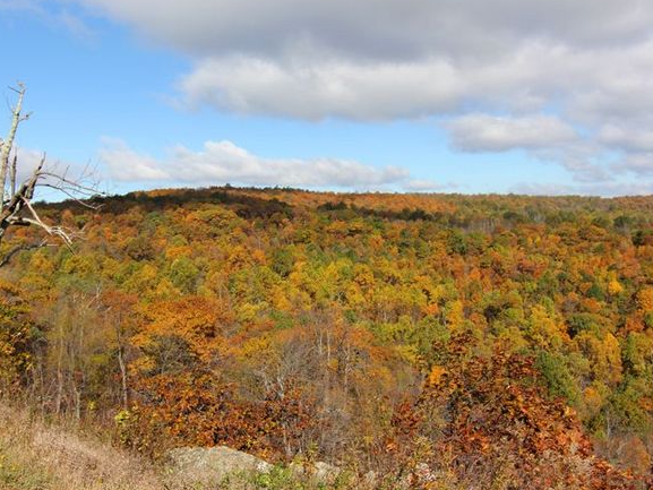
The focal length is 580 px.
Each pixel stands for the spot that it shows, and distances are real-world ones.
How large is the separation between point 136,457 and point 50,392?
6.19m

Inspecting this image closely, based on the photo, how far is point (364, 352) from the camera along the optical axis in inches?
1952

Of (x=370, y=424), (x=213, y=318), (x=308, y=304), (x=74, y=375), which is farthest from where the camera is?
(x=308, y=304)

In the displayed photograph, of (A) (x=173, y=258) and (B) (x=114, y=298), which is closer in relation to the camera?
(B) (x=114, y=298)

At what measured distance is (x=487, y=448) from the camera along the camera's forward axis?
7.84 metres

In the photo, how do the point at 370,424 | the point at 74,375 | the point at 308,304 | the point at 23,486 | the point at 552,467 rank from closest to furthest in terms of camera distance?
the point at 23,486 < the point at 552,467 < the point at 370,424 < the point at 74,375 < the point at 308,304

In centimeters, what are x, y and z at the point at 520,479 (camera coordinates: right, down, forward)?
(218, 266, 678)

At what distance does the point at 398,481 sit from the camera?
661cm

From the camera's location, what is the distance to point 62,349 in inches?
1412

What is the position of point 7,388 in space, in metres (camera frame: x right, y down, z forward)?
(-5.20, 2.35, 9.13)

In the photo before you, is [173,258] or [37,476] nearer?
[37,476]

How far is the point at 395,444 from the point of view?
24.9 ft

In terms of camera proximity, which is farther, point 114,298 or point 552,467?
point 114,298

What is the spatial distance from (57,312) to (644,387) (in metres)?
59.6

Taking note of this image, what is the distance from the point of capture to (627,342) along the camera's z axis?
76931 mm

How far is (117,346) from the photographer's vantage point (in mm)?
38025

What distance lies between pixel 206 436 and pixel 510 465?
23.4 feet

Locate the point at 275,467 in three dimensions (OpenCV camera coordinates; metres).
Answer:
(-0.65, 2.84, 7.38)

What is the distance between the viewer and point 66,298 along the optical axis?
4739 centimetres

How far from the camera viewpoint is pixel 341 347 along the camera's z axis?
4653cm

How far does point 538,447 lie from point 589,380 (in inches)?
2827

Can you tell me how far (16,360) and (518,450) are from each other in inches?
321

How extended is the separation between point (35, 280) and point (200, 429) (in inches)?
1973
